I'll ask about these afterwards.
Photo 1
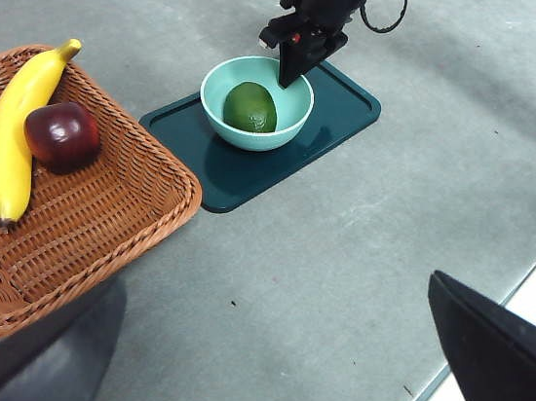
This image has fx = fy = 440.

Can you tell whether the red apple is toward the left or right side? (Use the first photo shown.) left
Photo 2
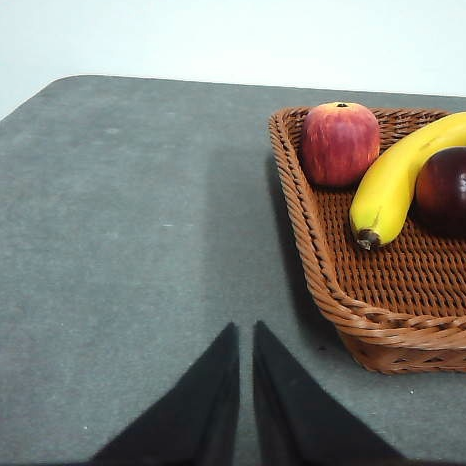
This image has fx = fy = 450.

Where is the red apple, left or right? right
